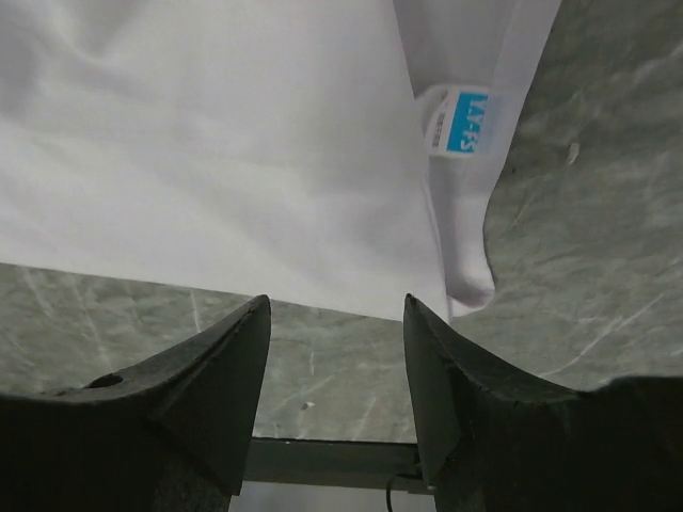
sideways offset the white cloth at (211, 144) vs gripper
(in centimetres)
Left 5.1 cm.
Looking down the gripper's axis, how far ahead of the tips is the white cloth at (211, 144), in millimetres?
61 mm.
